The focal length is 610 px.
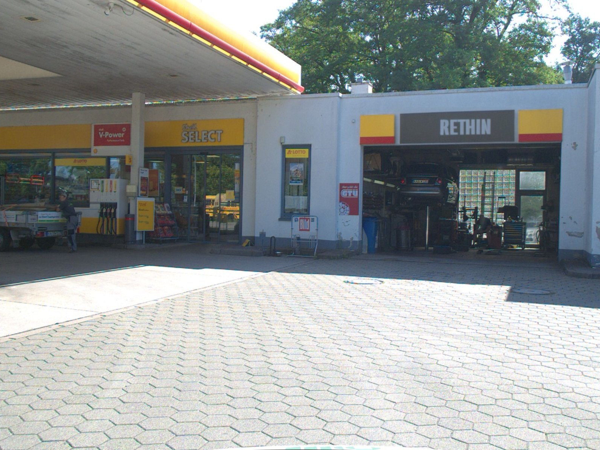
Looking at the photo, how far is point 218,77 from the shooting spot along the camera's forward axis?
17.2 metres

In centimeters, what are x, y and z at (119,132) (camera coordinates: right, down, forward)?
(-576, -279, 1926)

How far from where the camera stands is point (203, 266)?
1274 centimetres

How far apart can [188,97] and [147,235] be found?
15.2 feet

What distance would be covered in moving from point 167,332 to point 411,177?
1440 cm

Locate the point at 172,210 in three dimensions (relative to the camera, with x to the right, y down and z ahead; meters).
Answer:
(-4.26, -0.46, 20.28)

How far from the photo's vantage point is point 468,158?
24613 millimetres

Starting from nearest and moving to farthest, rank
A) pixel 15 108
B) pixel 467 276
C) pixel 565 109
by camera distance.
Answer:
pixel 467 276
pixel 565 109
pixel 15 108

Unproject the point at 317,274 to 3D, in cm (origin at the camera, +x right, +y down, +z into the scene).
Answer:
(33, 89, 1137)

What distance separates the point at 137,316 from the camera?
286 inches

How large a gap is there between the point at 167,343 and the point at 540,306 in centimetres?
521

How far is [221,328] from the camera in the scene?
6.63 meters

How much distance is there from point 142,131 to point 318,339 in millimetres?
14478

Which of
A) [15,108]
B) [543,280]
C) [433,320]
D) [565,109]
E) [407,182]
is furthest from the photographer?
[15,108]

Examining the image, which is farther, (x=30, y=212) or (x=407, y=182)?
(x=407, y=182)

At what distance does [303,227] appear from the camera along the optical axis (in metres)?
18.1

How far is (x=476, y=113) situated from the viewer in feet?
54.4

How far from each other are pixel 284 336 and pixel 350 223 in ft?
38.5

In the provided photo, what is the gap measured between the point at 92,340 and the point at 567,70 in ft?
50.4

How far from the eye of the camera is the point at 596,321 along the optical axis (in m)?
7.43

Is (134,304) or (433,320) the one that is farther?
(134,304)

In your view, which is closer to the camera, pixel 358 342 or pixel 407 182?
pixel 358 342

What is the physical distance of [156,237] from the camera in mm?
19941
